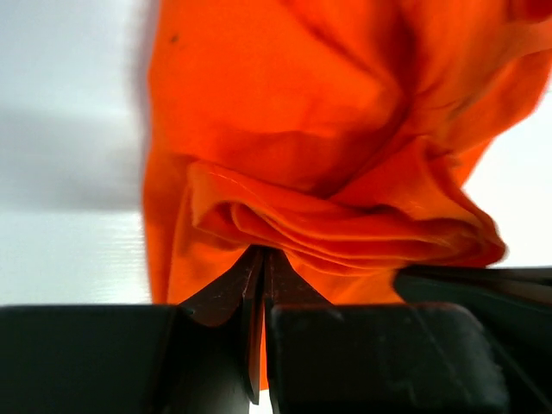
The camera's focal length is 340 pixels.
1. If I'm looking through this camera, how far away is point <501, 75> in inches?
Somewhere near 7 inches.
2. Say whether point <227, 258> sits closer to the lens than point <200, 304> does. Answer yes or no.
No
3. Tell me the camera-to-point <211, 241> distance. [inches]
Roughly 6 inches from the viewpoint.
